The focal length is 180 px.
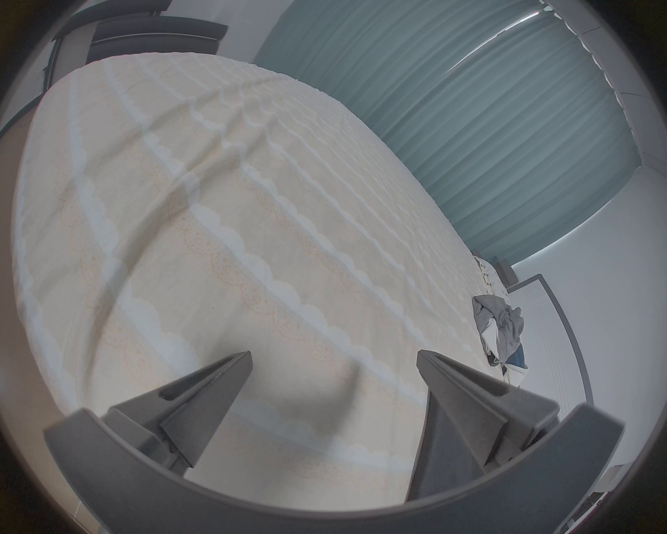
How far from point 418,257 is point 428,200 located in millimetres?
745

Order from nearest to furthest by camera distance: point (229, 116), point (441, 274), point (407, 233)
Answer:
1. point (229, 116)
2. point (407, 233)
3. point (441, 274)

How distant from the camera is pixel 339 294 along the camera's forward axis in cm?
16.5

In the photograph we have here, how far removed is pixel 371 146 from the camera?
2.074ft

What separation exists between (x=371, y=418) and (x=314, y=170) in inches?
11.88

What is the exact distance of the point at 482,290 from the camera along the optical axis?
0.78 m

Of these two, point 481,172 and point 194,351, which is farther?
point 481,172

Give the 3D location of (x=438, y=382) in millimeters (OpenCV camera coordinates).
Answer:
(49, 54, 67)

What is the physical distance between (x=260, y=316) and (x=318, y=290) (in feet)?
0.18

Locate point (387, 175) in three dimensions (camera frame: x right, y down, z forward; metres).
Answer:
(0.172, -0.287, 0.514)

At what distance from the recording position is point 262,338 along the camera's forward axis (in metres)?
0.11

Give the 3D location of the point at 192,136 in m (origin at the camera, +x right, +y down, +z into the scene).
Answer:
(-0.144, -0.135, 0.131)

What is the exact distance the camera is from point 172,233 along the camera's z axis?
9.5 cm

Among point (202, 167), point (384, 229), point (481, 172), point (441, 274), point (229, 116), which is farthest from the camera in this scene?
point (481, 172)

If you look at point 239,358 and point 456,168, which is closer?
point 239,358

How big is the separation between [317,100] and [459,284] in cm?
83.4

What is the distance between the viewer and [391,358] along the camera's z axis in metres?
0.17

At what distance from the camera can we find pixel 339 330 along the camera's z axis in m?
0.15

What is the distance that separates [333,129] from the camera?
0.42 m

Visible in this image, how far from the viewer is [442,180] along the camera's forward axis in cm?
123.8

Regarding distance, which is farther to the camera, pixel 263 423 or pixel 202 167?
pixel 202 167

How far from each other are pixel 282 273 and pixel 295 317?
0.04 meters

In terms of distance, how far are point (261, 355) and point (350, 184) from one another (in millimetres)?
286
